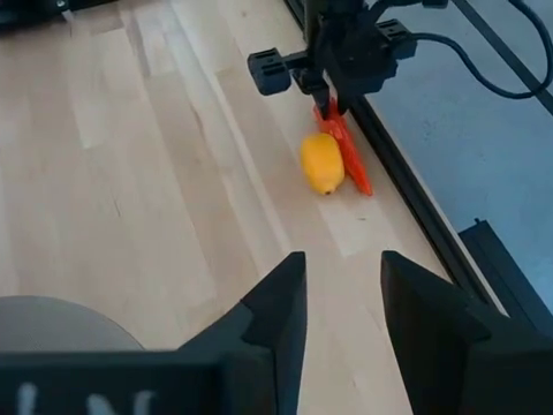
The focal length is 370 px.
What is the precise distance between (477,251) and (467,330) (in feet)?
2.687

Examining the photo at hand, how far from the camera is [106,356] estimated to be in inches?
1.42

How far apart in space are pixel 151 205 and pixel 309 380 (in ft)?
0.859

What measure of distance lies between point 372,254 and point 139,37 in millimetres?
452

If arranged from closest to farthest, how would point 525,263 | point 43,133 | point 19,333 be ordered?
point 19,333
point 43,133
point 525,263

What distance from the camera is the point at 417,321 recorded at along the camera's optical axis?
76mm

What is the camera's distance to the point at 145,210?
0.447m

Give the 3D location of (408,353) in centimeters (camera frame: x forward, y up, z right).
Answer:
(8.2, -3.3, 3.0)

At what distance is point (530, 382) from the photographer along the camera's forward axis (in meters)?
0.042

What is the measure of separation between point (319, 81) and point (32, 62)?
1.339 ft

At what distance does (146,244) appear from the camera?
1.411 feet

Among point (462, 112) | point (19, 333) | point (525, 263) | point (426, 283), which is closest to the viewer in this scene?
point (426, 283)

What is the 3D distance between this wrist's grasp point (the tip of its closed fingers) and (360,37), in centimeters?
32.8

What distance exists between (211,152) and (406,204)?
24.9 cm

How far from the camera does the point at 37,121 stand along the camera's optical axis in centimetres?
50.0

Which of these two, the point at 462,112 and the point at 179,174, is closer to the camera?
the point at 179,174

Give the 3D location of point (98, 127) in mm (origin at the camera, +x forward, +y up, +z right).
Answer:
(495, 102, -226)

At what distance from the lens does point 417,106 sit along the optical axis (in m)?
1.506

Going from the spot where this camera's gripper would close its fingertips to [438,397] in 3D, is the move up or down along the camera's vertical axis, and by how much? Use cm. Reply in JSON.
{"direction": "down", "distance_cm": 1.8}

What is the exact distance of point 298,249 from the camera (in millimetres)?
423

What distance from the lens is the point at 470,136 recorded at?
1440 millimetres

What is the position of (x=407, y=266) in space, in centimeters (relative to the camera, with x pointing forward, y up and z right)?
(9.0, -1.5, 3.2)

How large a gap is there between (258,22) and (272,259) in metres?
0.371

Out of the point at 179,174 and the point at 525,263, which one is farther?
the point at 525,263

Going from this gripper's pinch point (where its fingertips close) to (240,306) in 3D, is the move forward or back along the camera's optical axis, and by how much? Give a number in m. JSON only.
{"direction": "back", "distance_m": 0.036}

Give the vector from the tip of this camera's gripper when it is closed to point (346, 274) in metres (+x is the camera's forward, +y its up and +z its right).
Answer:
(0.302, -0.057, 0.058)
